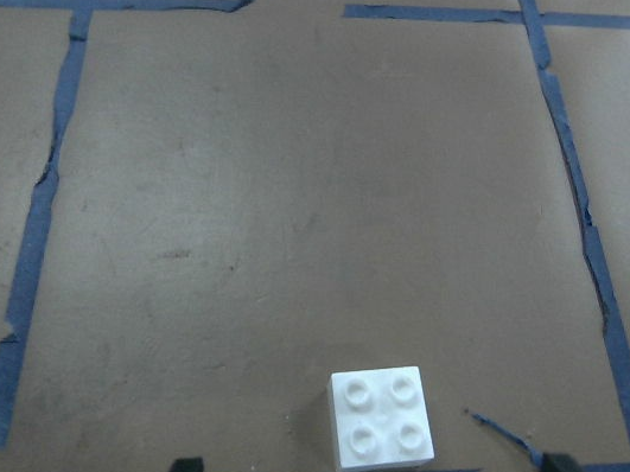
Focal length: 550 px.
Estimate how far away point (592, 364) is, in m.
0.223
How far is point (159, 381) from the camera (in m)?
0.207
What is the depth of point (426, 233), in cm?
24.3
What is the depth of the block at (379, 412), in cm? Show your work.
Physical size ~ 3.2 cm
Opposite edges: (375, 369), (385, 467)
Apparent size = sqrt((385 - 375)**2 + (467 - 369)**2) = 99 px
Distance from the camera = focal length * physical size / apparent size = 550 * 3.2 / 99 = 17.8 cm
